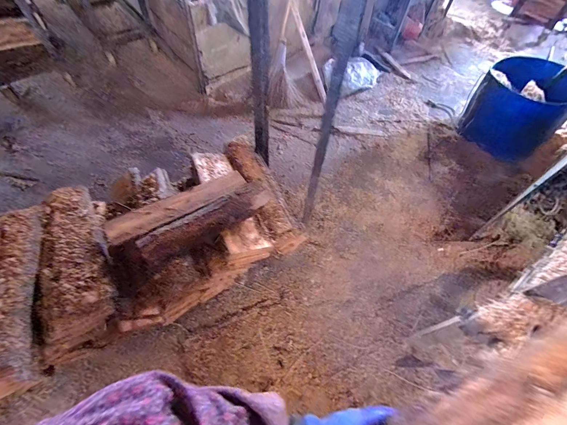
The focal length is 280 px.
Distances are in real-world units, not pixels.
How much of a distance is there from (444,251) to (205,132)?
1.62 metres

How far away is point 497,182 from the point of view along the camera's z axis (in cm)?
175.0

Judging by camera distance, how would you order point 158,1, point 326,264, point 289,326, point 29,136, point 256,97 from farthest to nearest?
point 158,1, point 29,136, point 326,264, point 289,326, point 256,97

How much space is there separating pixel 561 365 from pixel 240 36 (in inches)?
88.73

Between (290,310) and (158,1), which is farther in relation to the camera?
(158,1)

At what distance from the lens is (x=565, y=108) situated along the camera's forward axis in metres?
1.66

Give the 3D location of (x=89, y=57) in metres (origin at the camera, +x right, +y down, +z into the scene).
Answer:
(-1.517, -1.215, 2.184)

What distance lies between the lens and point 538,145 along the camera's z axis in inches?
71.12

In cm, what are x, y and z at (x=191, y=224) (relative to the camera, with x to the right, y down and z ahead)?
(-31.0, 4.1, 94.1)

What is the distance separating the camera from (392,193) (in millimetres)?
1699

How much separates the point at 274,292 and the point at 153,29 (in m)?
2.39

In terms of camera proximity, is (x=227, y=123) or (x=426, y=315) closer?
(x=426, y=315)

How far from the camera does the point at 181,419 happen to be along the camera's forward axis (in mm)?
303

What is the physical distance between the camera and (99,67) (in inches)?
83.84

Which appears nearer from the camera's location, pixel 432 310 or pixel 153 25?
pixel 432 310

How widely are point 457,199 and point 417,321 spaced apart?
0.86 meters

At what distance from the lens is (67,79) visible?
182.3 centimetres

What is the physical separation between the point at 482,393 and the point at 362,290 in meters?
1.09

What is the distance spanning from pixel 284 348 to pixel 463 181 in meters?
1.51

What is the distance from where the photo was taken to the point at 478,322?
59.3cm

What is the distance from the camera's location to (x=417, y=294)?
4.482 ft

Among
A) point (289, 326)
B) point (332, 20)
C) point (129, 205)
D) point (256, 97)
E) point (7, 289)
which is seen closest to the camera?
point (7, 289)

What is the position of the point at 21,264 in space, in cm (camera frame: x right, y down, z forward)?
(-77.5, 15.4, 82.4)
